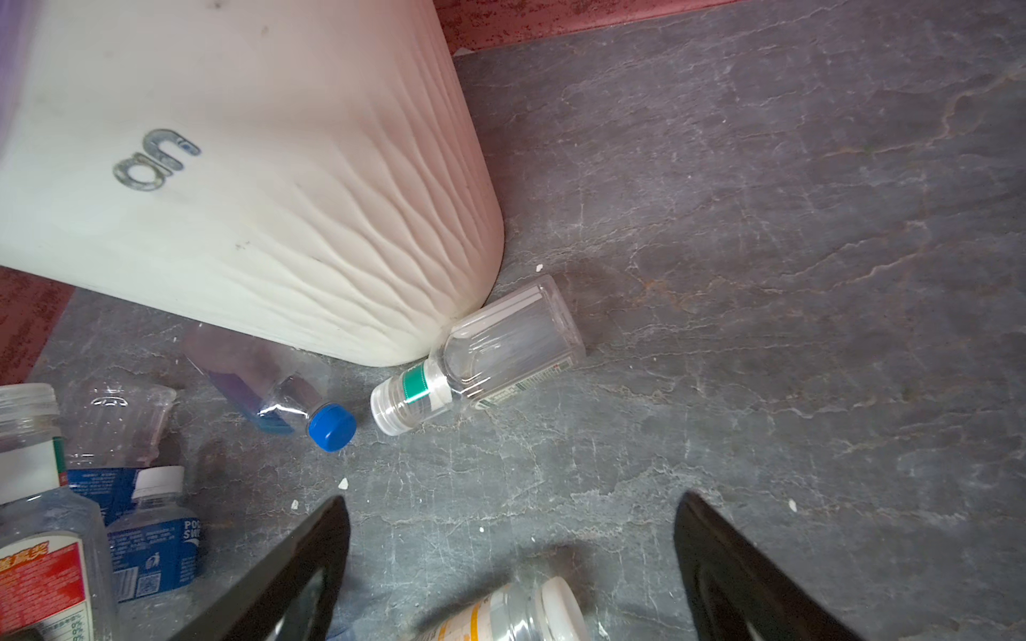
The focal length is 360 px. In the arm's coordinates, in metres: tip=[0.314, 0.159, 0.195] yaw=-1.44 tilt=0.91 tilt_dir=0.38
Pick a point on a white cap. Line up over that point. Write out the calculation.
White cap: at (158, 479)
Where the gripper would land: (579, 490)
Offset right in the image ≈ -0.347 m
Offset up in the image ≈ 0.007 m
Image right, in the arm's axes = (cos(yaw), sin(yaw)) = (cos(-1.44), sin(-1.44)) = (0.130, -0.991)
Image up, in the arm's axes = (-sin(yaw), cos(yaw)) = (0.991, 0.130)
Move = offset right × image right + offset up × image up = -0.347 × (0.130, -0.991) + 0.007 × (0.991, 0.130) = (-0.038, 0.345) m
Target = tip + move = (0.314, 0.159) + (-0.038, 0.345) = (0.276, 0.504) m
Length of the move = √((-0.038)² + 0.345²) = 0.347 m
Lined up already (within 0.02 m)? 0.347 ≥ 0.02, so no
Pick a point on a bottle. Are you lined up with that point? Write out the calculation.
Bottle: at (514, 343)
Where the gripper would land: (579, 490)
Offset right in the image ≈ -0.030 m
Offset up in the image ≈ 0.086 m
Image right, in the arm's axes = (cos(yaw), sin(yaw)) = (cos(-1.44), sin(-1.44)) = (0.130, -0.991)
Image up, in the arm's axes = (-sin(yaw), cos(yaw)) = (0.991, 0.130)
Move = offset right × image right + offset up × image up = -0.030 × (0.130, -0.991) + 0.086 × (0.991, 0.130) = (0.081, 0.041) m
Target = tip + move = (0.314, 0.159) + (0.081, 0.041) = (0.395, 0.200) m
Length of the move = √(0.081² + 0.041²) = 0.091 m
Lined up (within 0.02 m)? 0.091 ≥ 0.02, so no
